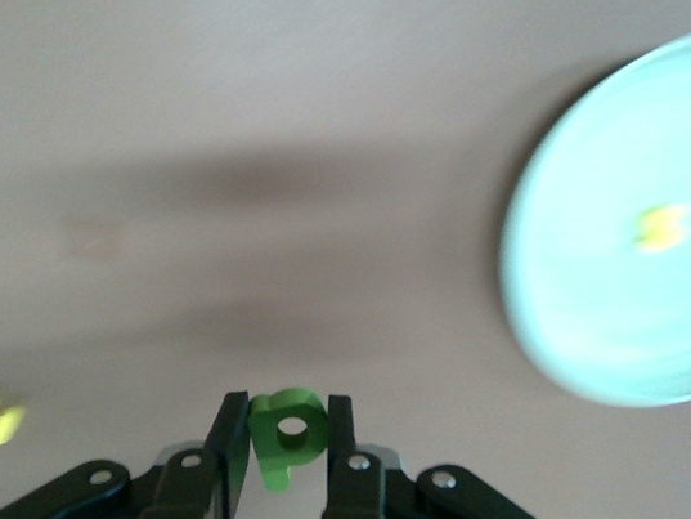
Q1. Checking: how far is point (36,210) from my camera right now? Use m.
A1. Estimated at 0.246 m.

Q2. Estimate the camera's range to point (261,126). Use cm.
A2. Somewhere near 24.6 cm.

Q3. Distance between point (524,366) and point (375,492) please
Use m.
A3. Best guess: 0.223 m.

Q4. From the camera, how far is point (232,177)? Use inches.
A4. 9.9 in or so.

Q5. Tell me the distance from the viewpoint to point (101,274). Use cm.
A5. About 26.0 cm.

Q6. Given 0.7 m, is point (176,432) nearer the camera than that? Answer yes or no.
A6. Yes.

